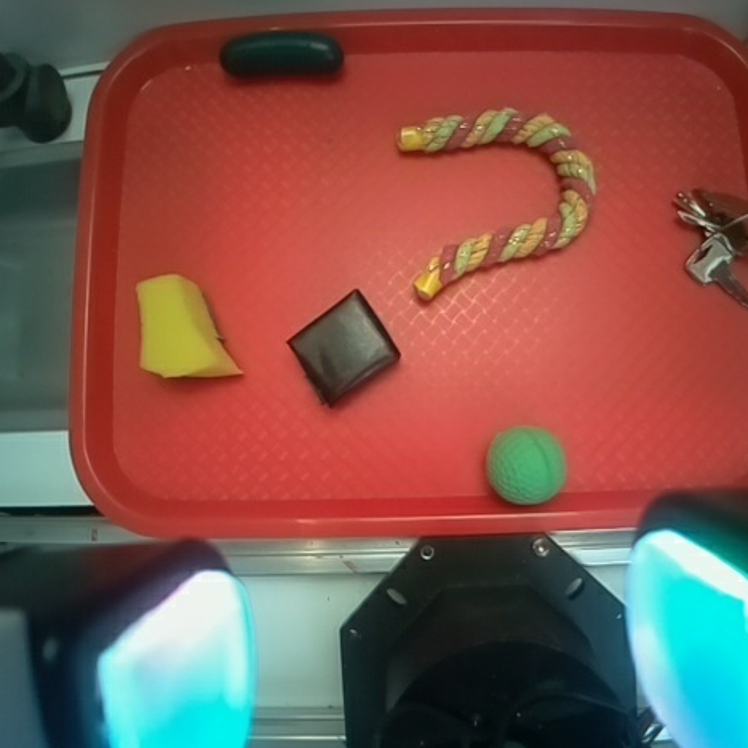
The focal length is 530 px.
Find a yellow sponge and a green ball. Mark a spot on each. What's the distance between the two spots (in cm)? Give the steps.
Yellow sponge: pixel (181, 328), depth: about 27.2 cm
Green ball: pixel (528, 464), depth: about 25.2 cm
Gap across the image: about 19.0 cm
Depth gap = 27.2 - 25.2 = 2.0 cm
Total distance = sqrt(gap across the image^2 + depth gap^2) = sqrt(19.0^2 + 2.0^2) = 19.1 cm
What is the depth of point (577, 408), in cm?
29.4
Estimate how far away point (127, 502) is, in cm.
27.5
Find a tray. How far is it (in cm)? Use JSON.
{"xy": [438, 507], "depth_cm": 28.0}
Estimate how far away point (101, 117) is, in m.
0.295
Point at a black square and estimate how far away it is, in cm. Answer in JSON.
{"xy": [344, 344], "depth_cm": 28.1}
